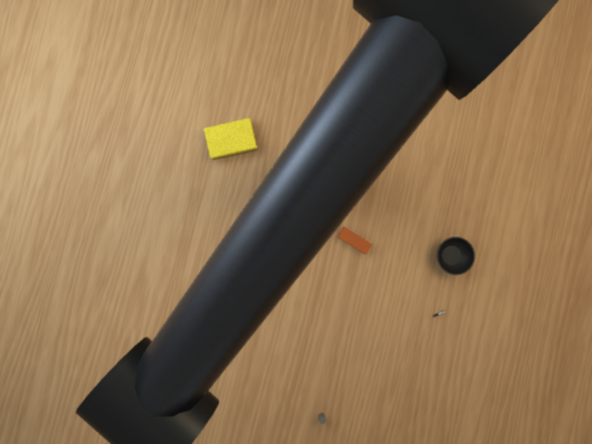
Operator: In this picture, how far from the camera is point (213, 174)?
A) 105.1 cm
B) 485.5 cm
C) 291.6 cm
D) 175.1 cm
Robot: A)
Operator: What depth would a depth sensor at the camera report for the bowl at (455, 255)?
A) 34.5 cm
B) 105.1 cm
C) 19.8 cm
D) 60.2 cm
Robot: B)
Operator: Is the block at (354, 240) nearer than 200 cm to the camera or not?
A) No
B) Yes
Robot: B)
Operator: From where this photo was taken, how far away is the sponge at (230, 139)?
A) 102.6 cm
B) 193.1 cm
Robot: A)
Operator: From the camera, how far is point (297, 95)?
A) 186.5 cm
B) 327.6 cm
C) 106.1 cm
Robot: C)
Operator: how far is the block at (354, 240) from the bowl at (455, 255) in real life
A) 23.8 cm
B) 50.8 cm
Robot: A)
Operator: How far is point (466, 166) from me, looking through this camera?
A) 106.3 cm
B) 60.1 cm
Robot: A)
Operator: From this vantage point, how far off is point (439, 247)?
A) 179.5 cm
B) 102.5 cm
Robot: B)
